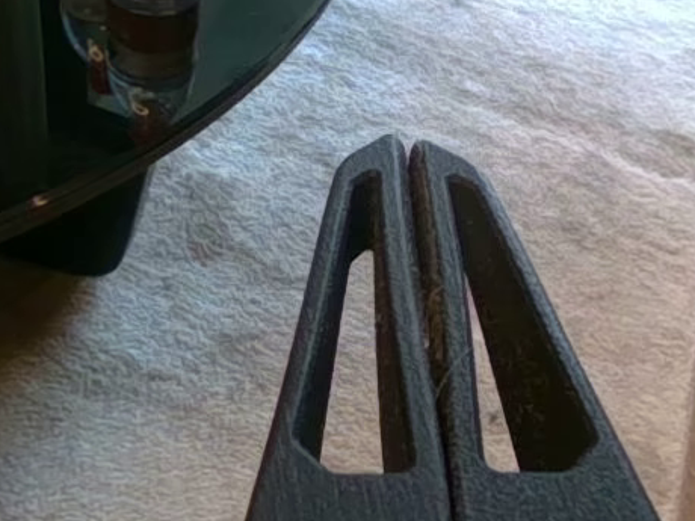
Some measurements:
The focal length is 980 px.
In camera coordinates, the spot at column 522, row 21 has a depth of 4 feet.
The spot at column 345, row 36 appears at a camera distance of 4 feet.
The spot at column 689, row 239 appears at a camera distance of 4 feet.
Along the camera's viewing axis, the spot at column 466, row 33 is 4 feet out.
